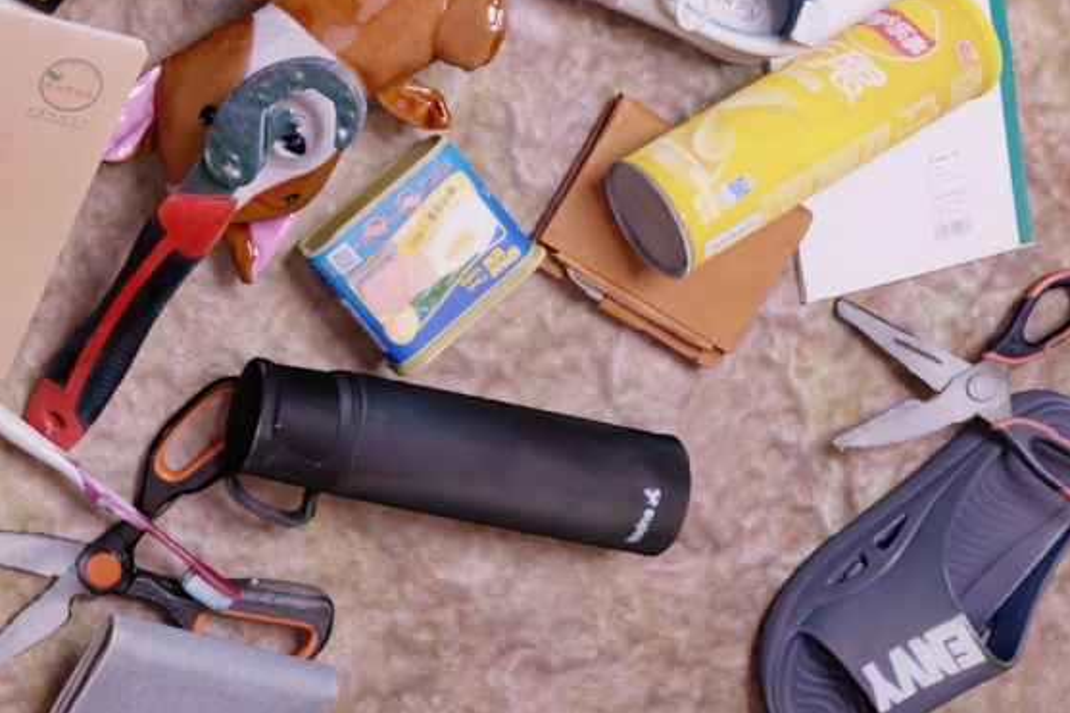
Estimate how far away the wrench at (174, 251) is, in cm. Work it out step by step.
Opposite edges: (343, 65), (23, 416)
Actual size across the line of sight ≈ 22.7 cm
Apparent size = √((343 - 23)² + (416 - 65)²) = 475 px
Focal length ≈ 1760 px
Distance = focal length × actual size / apparent size = 1760 × 22.7 / 475 = 84.1 cm
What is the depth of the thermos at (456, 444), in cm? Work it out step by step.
Opposite edges: (229, 414), (689, 500)
Actual size across the line of sight ≈ 24.7 cm
Apparent size = √((689 - 229)² + (500 - 414)²) = 468 px
Distance = focal length × actual size / apparent size = 1760 × 24.7 / 468 = 92.9 cm
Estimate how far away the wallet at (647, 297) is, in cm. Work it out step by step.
Opposite edges: (565, 173), (764, 301)
Actual size across the line of sight ≈ 12.9 cm
Apparent size = √((764 - 565)² + (301 - 173)²) = 237 px
Distance = focal length × actual size / apparent size = 1760 × 12.9 / 237 = 95.8 cm
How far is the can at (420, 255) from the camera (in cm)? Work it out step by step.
Opposite edges: (345, 310), (491, 191)
Actual size across the line of sight ≈ 9.8 cm
Apparent size = √((491 - 345)² + (310 - 191)²) = 188 px
Distance = focal length × actual size / apparent size = 1760 × 9.8 / 188 = 91.7 cm
